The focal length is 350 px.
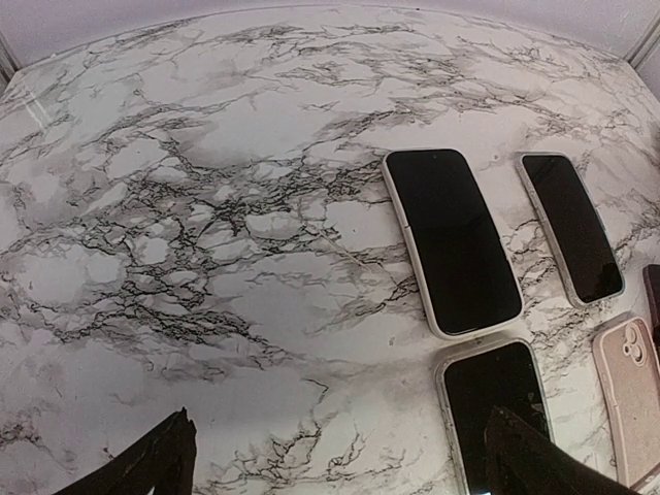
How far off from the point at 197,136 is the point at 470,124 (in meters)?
0.256

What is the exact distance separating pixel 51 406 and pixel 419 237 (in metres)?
0.296

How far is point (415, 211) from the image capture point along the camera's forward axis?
245 mm

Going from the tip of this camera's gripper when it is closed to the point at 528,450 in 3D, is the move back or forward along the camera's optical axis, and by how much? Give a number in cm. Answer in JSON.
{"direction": "back", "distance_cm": 2.7}

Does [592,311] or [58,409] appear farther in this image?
[592,311]

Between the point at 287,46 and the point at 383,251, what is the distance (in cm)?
25.9

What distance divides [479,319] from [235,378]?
16.3 centimetres

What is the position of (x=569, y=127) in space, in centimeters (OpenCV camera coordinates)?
(27.9, -15.2, 33.3)

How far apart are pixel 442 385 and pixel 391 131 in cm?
21.2

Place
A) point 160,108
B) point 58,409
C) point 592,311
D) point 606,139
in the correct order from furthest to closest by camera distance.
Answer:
point 606,139
point 160,108
point 592,311
point 58,409

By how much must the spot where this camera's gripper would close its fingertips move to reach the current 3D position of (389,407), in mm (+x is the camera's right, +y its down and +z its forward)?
(32, 43, 110)

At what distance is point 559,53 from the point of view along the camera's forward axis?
0.414m

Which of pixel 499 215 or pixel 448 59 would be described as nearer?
pixel 499 215

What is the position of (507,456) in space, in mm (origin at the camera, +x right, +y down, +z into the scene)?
(47, 55, 76)

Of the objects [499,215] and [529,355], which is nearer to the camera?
[529,355]

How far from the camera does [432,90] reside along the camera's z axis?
1.065 ft

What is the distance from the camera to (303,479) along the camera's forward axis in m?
0.181

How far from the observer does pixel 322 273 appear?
0.235 meters

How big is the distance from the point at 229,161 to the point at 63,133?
0.669ft

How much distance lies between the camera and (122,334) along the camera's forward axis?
0.204 meters

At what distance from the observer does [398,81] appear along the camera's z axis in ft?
1.064

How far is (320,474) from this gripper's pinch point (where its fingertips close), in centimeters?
12.1

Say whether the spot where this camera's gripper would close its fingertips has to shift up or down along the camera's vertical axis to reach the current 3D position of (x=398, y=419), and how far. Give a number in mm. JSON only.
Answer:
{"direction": "down", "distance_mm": 50}

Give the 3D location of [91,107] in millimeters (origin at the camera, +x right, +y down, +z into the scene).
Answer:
(-261, -157, 285)

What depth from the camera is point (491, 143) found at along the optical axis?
0.301 m

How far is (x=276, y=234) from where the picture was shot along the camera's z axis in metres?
0.244

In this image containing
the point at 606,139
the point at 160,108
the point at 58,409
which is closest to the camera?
the point at 58,409
